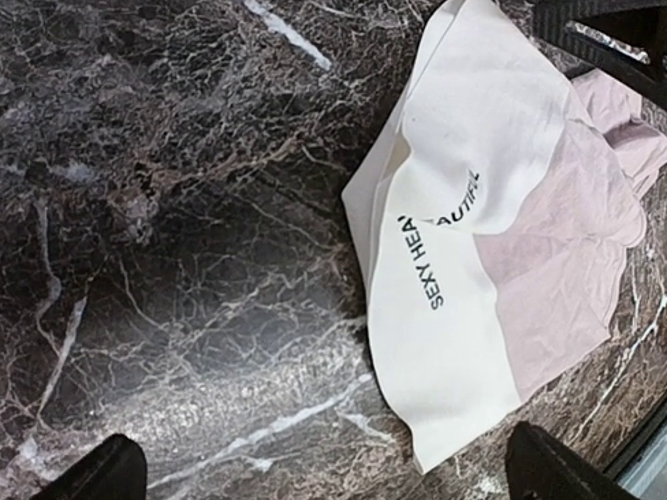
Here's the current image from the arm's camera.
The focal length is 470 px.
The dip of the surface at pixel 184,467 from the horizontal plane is 0 degrees.
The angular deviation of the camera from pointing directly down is 30 degrees.
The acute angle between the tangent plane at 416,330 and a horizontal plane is 0 degrees.
